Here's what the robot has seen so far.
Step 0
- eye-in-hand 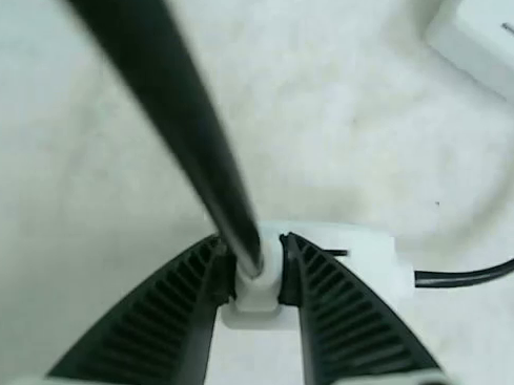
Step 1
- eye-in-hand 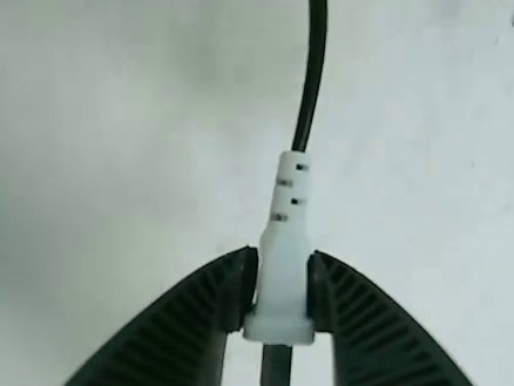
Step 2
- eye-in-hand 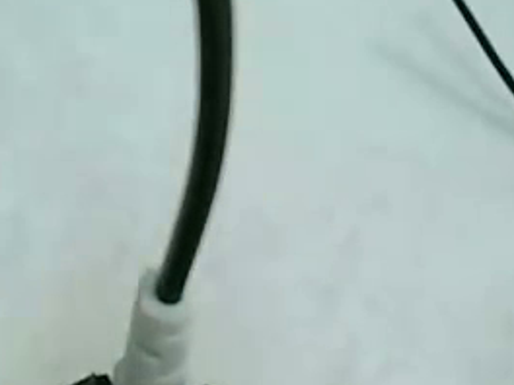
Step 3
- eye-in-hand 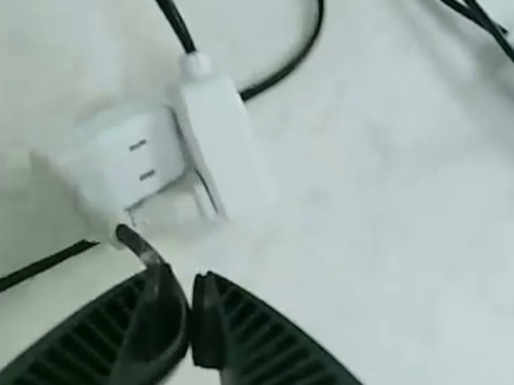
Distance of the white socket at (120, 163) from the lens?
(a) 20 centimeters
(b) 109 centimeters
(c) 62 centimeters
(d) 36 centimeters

a

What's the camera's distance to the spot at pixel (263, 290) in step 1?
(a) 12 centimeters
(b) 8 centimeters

a

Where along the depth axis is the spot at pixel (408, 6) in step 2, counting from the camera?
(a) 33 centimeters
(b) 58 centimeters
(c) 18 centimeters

a

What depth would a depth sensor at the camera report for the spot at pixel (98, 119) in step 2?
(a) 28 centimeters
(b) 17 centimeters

a

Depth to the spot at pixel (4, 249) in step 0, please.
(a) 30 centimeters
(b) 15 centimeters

b

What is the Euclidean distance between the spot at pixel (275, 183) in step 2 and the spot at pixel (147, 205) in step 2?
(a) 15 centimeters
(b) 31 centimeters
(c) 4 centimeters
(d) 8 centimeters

c

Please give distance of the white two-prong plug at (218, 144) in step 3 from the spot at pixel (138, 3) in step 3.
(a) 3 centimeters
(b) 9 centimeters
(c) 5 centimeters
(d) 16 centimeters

b

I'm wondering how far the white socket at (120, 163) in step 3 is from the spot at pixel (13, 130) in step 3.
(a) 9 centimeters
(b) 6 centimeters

b

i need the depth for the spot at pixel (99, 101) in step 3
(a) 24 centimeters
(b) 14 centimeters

a

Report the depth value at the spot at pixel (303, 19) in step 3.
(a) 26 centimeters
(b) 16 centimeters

a

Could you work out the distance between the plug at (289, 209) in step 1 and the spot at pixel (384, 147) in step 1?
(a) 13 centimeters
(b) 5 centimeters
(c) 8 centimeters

b

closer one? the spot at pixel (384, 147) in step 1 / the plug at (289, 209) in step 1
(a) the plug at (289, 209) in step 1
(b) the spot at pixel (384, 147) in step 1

a

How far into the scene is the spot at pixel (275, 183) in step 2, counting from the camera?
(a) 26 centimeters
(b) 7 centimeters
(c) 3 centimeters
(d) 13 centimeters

a

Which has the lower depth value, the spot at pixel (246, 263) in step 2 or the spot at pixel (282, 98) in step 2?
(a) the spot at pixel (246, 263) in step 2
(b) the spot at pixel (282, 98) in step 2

a

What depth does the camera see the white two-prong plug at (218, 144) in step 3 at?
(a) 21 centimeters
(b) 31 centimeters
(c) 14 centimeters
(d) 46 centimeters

a

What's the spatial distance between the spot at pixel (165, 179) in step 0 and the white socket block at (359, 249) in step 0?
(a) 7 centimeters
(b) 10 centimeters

a

